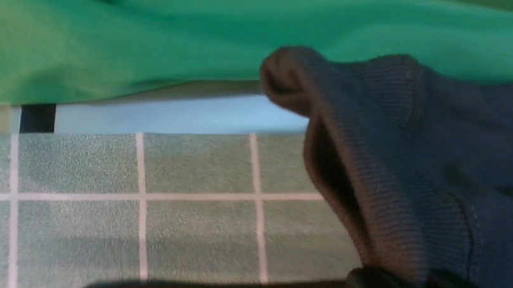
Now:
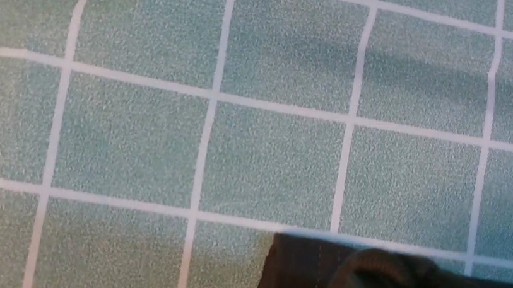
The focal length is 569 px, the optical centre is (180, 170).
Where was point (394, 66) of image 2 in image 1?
[172, 246]
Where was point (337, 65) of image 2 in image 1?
[122, 253]
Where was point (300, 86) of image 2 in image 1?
[90, 284]
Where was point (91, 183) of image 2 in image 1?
out of view
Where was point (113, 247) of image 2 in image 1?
out of view
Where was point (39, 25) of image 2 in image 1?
out of view
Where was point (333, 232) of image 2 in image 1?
out of view
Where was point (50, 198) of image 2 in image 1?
out of view
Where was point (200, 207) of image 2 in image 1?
out of view
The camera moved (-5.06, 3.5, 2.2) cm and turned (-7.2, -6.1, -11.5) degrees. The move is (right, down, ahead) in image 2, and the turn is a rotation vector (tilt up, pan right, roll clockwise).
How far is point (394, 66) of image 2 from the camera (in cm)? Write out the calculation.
In image 1: (172, 246)
Lens distortion: small
Corrected for the turn = (172, 246) rotated by (7.2, 6.1, 11.5) degrees = (224, 178)
Parallax in x = 224 − 394 = -170 px
Pixels from centre = 224 − 180 = 44 px
Depth = (focal length × move right − pixels from centre × move ahead) / parallax = (569 × (-5.06) − 44 × 2.2) / (-170) = (-2879.14 − 96.8) / (-170) = -2975.94 / (-170) = 17.5 cm
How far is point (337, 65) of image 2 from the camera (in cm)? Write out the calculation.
In image 1: (122, 253)
Lens distortion: small
Corrected for the turn = (122, 253) rotated by (7.2, 6.1, 11.5) degrees = (175, 174)
Parallax in x = 175 − 337 = -162 px
Pixels from centre = 175 − 180 = -5 px
Depth = (focal length × move right − pixels from centre × move ahead) / parallax = (569 × (-5.06) − (-5) × 2.2) / (-162) = (-2879.14 − (-11)) / (-162) = -2868.14 / (-162) = 17.7 cm
